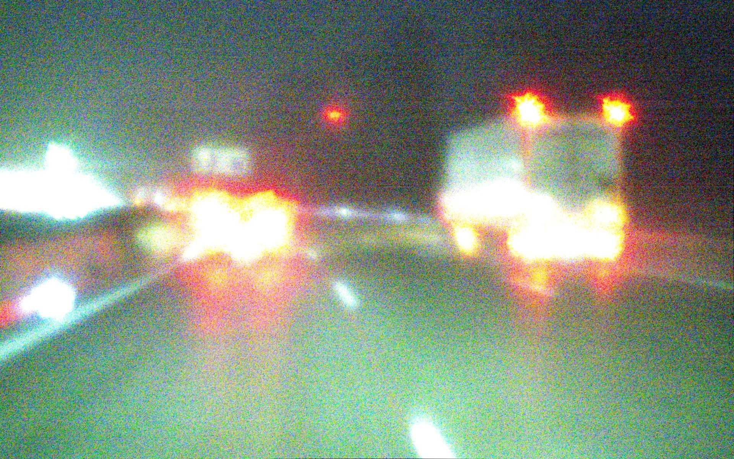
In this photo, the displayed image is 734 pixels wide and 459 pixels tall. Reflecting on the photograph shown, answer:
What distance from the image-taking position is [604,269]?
106 feet

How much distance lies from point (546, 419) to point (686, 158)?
23397 mm

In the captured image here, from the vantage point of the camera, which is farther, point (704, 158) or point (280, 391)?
point (704, 158)

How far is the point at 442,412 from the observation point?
9.87 metres

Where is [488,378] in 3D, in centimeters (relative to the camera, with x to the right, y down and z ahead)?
(112, 138, 1183)

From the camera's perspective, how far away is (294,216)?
32.0 m

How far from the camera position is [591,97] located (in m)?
32.1

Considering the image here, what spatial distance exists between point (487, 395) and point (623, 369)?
2.44 metres

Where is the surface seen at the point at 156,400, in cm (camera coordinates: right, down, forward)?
(-167, 140, 1051)

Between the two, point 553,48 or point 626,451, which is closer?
point 626,451

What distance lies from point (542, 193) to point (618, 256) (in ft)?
7.98

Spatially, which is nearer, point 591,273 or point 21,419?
point 21,419

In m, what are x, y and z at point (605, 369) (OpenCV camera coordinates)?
(2.23, 1.33, 12.12)

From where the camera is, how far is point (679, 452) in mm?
8245

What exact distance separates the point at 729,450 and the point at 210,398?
13.6 ft

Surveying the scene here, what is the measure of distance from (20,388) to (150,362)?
6.67 ft

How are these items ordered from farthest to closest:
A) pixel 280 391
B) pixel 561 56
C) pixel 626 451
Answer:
pixel 561 56, pixel 280 391, pixel 626 451

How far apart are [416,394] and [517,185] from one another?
72.3 ft

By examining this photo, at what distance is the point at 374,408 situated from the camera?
9.84 meters

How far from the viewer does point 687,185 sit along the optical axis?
32.0m

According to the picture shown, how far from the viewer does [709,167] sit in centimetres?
3200

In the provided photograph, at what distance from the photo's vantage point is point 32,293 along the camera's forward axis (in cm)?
2002

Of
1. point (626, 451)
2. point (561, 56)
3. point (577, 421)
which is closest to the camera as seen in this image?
point (626, 451)
